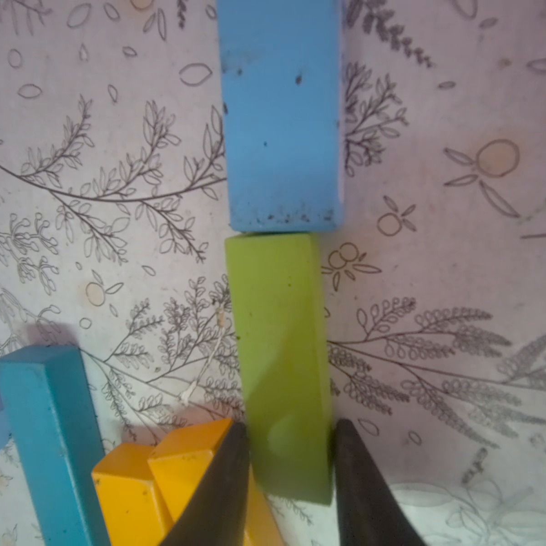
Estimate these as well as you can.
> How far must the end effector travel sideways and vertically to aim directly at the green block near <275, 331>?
4 mm left, then 37 mm up
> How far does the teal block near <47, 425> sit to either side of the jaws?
94 mm left
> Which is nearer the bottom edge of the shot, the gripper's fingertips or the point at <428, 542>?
the point at <428, 542>
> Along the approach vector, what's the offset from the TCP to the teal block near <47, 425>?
17 mm
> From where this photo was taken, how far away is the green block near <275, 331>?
82 mm
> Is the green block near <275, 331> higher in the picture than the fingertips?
yes
